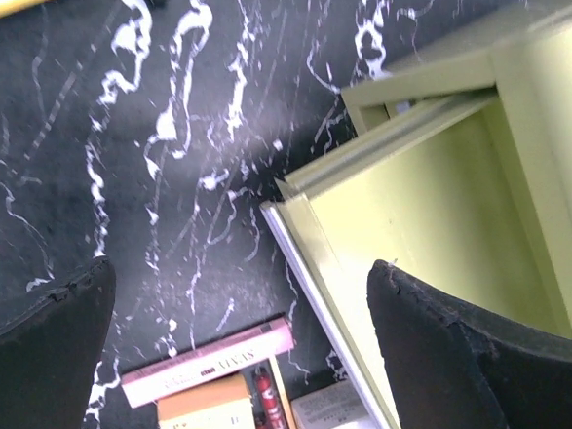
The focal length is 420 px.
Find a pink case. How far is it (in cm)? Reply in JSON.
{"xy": [207, 363], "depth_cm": 30.8}
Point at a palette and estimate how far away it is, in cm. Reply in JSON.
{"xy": [207, 419], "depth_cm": 29.2}
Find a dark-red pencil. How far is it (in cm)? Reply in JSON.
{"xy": [270, 413], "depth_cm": 33.0}
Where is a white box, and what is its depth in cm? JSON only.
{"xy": [333, 413], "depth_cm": 31.8}
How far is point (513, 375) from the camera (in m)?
0.07
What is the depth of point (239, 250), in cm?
31.5
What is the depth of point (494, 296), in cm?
27.1
